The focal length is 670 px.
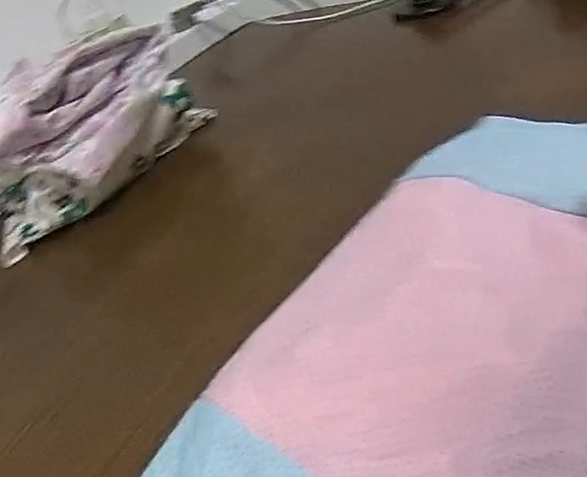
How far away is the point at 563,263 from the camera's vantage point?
21.8 centimetres

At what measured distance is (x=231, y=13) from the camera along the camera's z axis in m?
0.760

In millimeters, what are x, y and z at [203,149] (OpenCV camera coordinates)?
(-63, -65, 475)

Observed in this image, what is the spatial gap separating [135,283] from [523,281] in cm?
21.0

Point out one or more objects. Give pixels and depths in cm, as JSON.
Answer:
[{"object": "brown wooden table", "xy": [24, 389], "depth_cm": 31.7}]

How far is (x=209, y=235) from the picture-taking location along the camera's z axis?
0.364 meters

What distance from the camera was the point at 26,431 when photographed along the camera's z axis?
286 millimetres

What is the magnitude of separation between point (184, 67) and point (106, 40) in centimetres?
28.0

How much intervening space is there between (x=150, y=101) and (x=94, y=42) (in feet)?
0.192

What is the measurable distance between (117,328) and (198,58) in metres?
0.483

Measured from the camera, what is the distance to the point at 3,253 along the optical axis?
461 millimetres

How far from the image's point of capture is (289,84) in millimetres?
528

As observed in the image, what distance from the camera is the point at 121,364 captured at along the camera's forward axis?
297 mm

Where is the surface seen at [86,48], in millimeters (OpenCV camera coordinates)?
(-137, -135, 430)

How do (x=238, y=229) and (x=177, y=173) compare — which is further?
(x=177, y=173)

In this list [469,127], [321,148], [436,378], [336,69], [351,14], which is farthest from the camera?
[351,14]

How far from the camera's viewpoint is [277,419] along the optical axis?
0.646 ft

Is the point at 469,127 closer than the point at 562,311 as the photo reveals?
No
